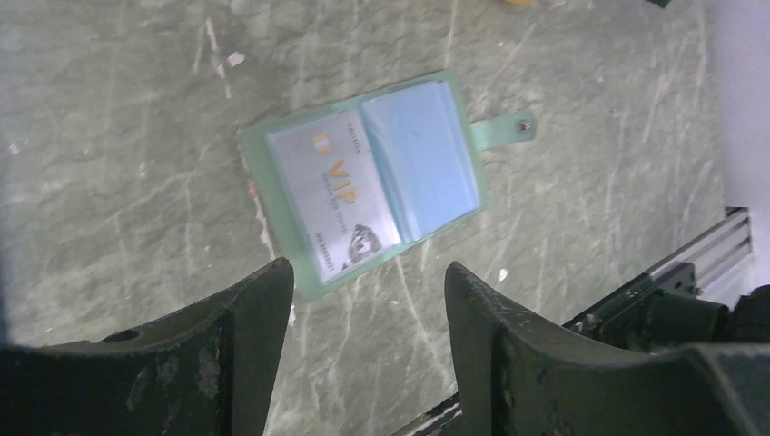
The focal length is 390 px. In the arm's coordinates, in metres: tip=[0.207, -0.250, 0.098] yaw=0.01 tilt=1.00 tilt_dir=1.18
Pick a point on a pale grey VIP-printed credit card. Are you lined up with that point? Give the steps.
Pale grey VIP-printed credit card: at (319, 150)
Spot straight below the gripper: (291, 248)
Offset right in the image ≈ 0.012 m
Offset up in the image ≈ 0.056 m
Image right, in the arm's axes = (cos(yaw), sin(yaw)) = (cos(0.01), sin(0.01)) = (1.000, 0.010)
Image up, in the arm's axes = (-sin(yaw), cos(yaw)) = (-0.010, 1.000)
Move = offset right · image right + offset up · image up = 0.012 · (1.000, 0.010) + 0.056 · (-0.010, 1.000) = (0.011, 0.056) m
Goal = tip + move = (0.207, -0.250) + (0.011, 0.056) = (0.218, -0.194) m
Distance to move = √(0.011² + 0.056²) = 0.057 m
Lined up (within 0.02 m)? 0.057 ≥ 0.02, so no
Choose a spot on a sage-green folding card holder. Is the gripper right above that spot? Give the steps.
Sage-green folding card holder: at (508, 129)
Spot straight below the gripper: (291, 248)
Offset right in the image ≈ 0.173 m
Offset up in the image ≈ 0.089 m
Image right, in the arm's axes = (cos(yaw), sin(yaw)) = (cos(0.01), sin(0.01)) = (1.000, 0.010)
Image up, in the arm's axes = (-sin(yaw), cos(yaw)) = (-0.010, 1.000)
Move = offset right · image right + offset up · image up = 0.173 · (1.000, 0.010) + 0.089 · (-0.010, 1.000) = (0.172, 0.091) m
Goal = tip + move = (0.207, -0.250) + (0.172, 0.091) = (0.379, -0.159) m
Distance to move = √(0.172² + 0.091²) = 0.195 m
Lined up (within 0.02 m)? 0.195 ≥ 0.02, so no
